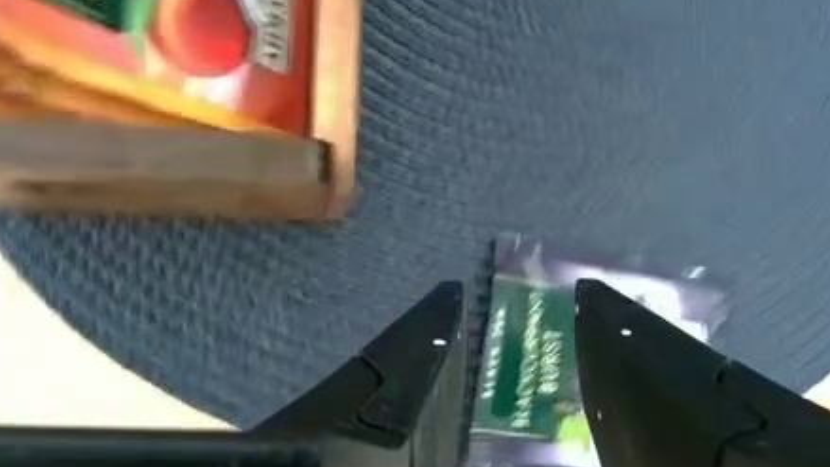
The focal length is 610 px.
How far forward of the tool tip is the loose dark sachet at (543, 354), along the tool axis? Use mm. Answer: 50
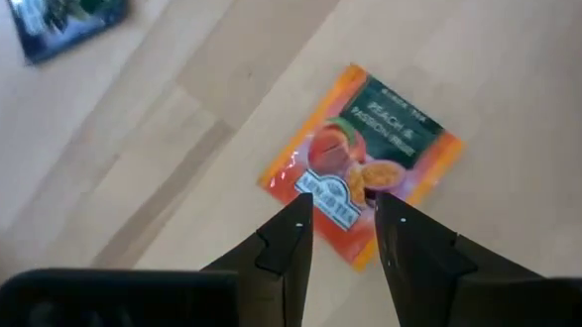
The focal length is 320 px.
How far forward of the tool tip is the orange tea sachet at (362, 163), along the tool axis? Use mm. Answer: 37
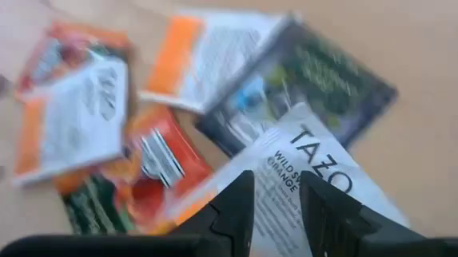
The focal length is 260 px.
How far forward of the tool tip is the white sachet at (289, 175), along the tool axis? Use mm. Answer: 12
